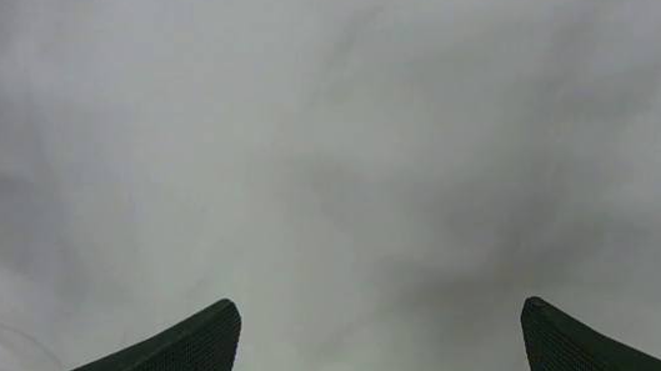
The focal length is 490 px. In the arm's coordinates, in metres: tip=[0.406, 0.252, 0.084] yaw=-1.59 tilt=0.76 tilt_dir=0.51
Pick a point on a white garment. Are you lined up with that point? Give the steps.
White garment: at (372, 143)
Spot straight below the gripper: (448, 258)
Error right in the picture ≈ -0.034 m
Error up in the picture ≈ 0.047 m
Picture right, in the arm's axes = (cos(yaw), sin(yaw)) = (cos(-1.59), sin(-1.59)) = (-0.019, -1.000)
Picture up, in the arm's axes = (-sin(yaw), cos(yaw)) = (1.000, -0.019)
Move = error right × picture right + error up × picture up = -0.034 × (-0.019, -1.000) + 0.047 × (1.000, -0.019) = (0.048, 0.033) m
New position = tip + move = (0.406, 0.252) + (0.048, 0.033) = (0.454, 0.285) m
Distance to move = √(0.048² + 0.033²) = 0.058 m
Lined up (within 0.02 m)? 0.058 ≥ 0.02, so no
